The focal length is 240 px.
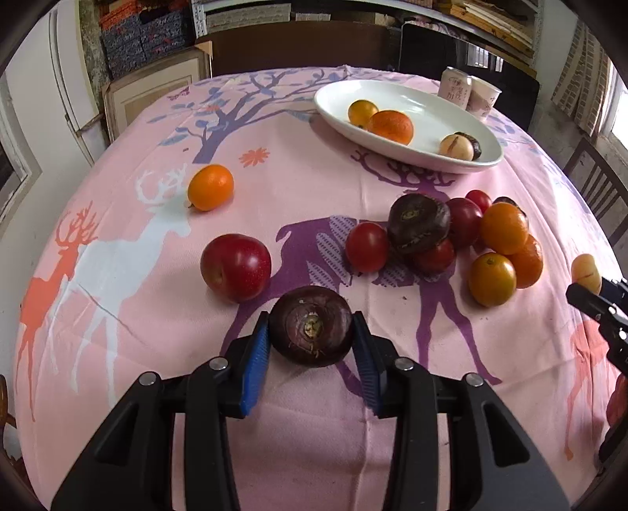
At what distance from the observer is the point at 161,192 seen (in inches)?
7.90

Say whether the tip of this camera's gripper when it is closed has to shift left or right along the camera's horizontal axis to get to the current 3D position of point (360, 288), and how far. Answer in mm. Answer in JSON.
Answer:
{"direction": "right", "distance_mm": 32}

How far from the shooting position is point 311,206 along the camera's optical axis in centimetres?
18.9

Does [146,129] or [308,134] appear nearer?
[308,134]

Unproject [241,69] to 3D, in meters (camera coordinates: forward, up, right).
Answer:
(0.827, 0.872, -0.320)

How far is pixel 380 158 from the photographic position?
0.23 meters

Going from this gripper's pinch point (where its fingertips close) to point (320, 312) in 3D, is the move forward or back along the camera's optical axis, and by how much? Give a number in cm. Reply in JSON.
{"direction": "back", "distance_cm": 1.9}

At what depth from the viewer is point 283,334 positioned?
105mm

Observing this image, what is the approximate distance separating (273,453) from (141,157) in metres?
0.34

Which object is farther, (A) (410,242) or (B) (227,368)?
(A) (410,242)

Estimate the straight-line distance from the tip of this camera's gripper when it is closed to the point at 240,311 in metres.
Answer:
0.04

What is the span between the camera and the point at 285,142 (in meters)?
0.24

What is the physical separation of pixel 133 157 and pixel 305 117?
0.24m

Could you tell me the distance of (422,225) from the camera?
0.12 meters

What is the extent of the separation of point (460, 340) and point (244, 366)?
131 mm

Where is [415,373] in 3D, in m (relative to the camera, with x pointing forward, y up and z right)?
(0.070, -0.039, 0.036)

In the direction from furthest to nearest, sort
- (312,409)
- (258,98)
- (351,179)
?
1. (258,98)
2. (351,179)
3. (312,409)

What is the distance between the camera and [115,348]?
0.381 feet

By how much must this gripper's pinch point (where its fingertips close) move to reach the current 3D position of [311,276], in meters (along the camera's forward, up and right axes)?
(0.026, 0.024, 0.001)

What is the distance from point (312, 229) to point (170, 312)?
116 mm

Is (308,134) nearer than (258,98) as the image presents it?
Yes

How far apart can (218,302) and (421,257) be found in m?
0.13

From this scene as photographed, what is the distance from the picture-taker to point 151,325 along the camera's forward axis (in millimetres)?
130

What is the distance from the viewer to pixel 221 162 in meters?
0.23

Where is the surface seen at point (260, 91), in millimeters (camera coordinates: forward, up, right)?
(358, 306, -92)

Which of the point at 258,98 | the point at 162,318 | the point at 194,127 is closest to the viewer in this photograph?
the point at 162,318

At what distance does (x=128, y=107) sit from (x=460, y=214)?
1418 millimetres
